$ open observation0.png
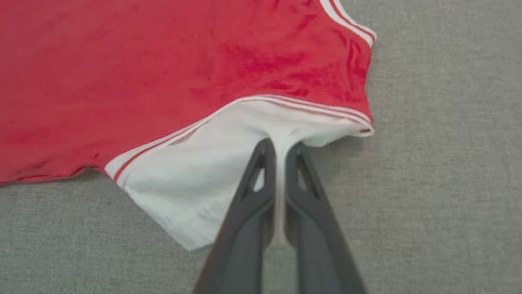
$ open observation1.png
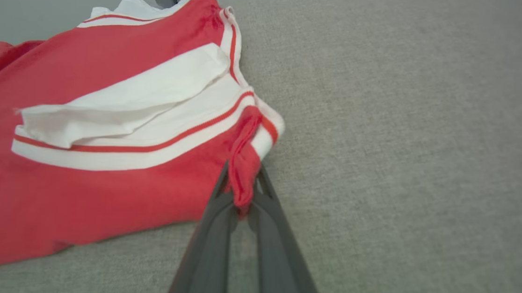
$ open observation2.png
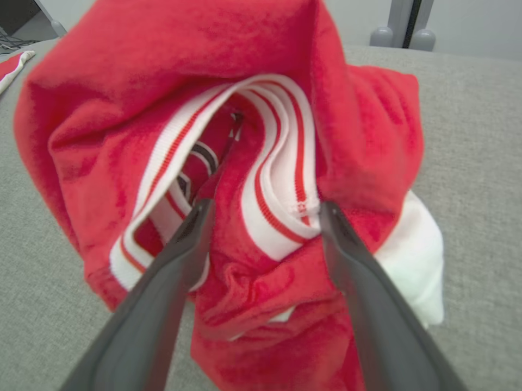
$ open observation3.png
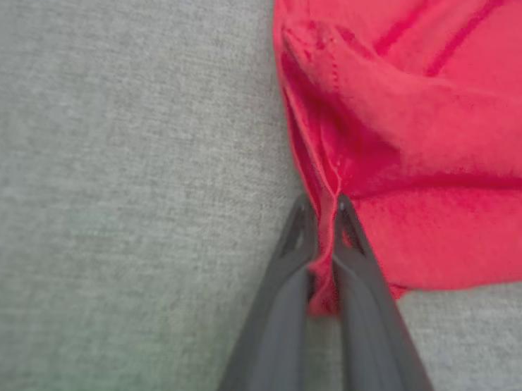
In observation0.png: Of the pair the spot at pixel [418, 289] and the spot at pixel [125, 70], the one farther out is the spot at pixel [125, 70].
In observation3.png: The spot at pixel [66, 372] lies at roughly 3.3 in from the camera.
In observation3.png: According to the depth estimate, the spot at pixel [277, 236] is 3.8 in from the camera.
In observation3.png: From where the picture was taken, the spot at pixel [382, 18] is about 5.6 in away.
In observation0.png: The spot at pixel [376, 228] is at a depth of 7.4 in.
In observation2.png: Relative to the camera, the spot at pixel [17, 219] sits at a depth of 7.5 in.
